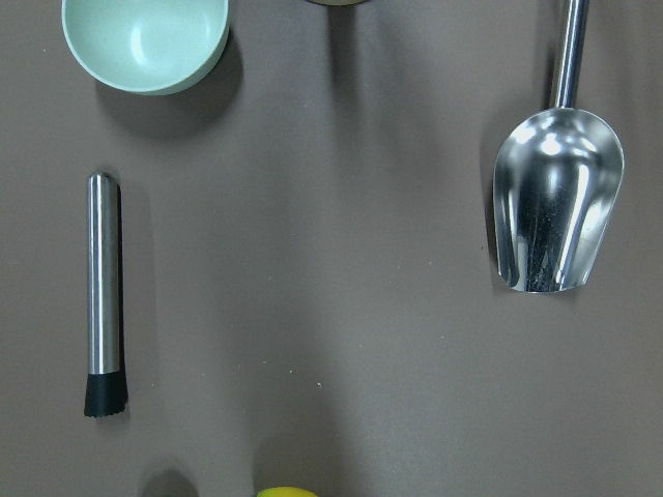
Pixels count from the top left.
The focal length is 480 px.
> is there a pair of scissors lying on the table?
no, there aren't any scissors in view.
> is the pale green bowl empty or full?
empty
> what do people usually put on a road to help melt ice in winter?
salt
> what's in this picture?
a grey surface seen from above with a pale green bowl, a shiny metal scoop, a steel stick with a black end, and a bit of something yellow at the bottom edge.
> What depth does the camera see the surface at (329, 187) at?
16 inches
